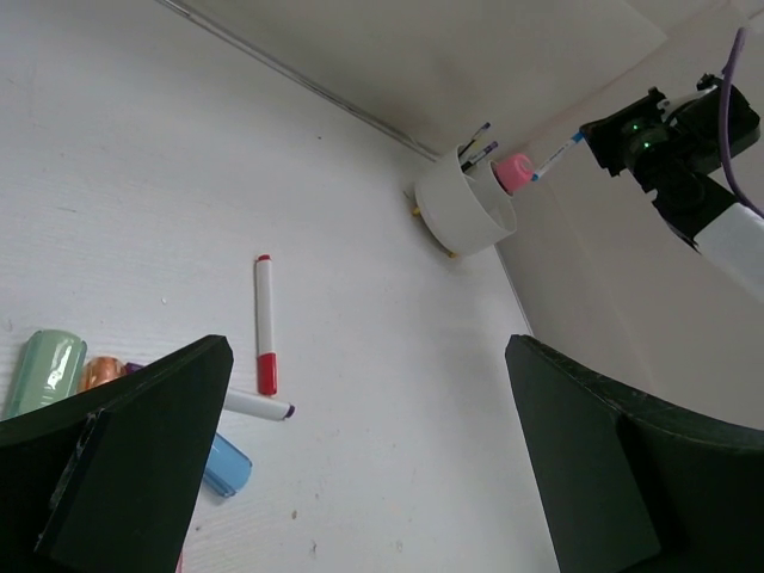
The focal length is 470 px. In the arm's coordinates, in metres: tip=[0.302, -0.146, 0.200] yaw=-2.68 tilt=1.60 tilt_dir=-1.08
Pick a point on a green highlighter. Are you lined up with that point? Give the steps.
Green highlighter: at (49, 370)
Going straight down, the gripper lands at: (123, 487)
Offset right in the image: about -0.060 m
Offset up in the image: about 0.040 m
Image right, in the arm's axes = (cos(yaw), sin(yaw)) = (cos(-2.68), sin(-2.68)) = (-0.895, -0.445)
Image up, in the arm's axes = (-sin(yaw), cos(yaw)) = (0.445, -0.895)
Move = offset right * image right + offset up * image up = -0.060 * (-0.895, -0.445) + 0.040 * (0.445, -0.895) = (0.071, -0.009) m
New position = tip + move = (0.302, -0.146) + (0.071, -0.009) = (0.373, -0.155) m
Distance to move = sqrt(0.071^2 + (-0.009)^2) = 0.072 m
Lined up (within 0.02 m)? 0.072 >= 0.02, so no
